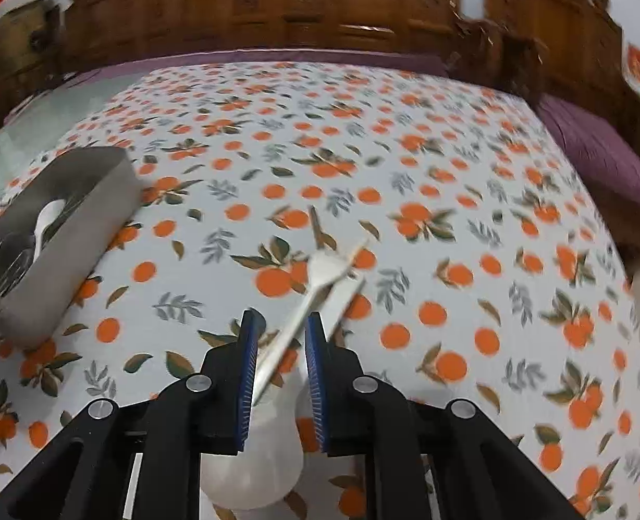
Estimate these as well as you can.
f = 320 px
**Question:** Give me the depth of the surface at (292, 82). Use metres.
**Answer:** about 0.484 m

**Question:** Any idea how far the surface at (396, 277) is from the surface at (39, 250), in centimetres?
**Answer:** about 31.3 cm

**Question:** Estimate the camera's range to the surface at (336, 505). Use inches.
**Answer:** about 5.3 in

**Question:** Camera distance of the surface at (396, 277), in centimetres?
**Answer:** about 23.1 cm

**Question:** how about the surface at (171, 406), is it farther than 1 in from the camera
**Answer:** yes

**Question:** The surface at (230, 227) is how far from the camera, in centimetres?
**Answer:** about 26.0 cm

